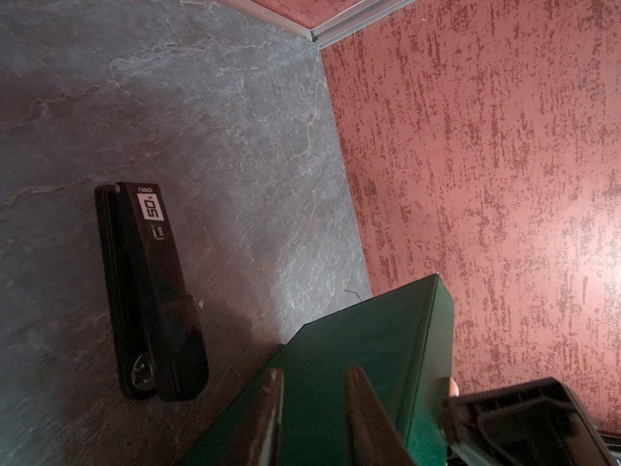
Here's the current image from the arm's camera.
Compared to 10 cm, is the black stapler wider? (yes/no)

no

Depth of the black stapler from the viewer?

17.1 cm

